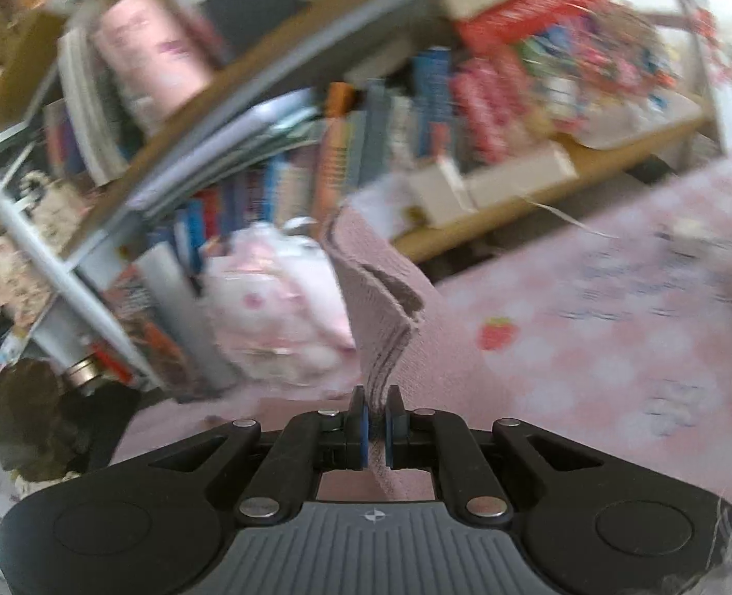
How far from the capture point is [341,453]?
8.9 centimetres

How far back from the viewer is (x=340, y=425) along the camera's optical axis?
0.315 feet

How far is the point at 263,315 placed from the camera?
39.9 centimetres

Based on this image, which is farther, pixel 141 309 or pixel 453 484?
pixel 141 309

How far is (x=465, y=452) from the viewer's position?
0.241 ft

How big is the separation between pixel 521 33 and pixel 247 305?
433mm

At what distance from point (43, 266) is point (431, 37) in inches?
26.80

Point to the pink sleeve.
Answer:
[380,310]

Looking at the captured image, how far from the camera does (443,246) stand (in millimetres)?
438

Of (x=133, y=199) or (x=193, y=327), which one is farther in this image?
(x=193, y=327)

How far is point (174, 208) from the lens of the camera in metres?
0.518

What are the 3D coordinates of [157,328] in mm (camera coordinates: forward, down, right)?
(500, 43, -300)

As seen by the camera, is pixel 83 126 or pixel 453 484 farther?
pixel 83 126

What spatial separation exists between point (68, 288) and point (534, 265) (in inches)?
26.94

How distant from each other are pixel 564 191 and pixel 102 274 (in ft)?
2.402

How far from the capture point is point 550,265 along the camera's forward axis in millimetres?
354

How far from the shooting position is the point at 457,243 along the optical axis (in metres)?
0.466

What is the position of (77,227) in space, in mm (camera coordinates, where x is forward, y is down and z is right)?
(460, -107, -435)
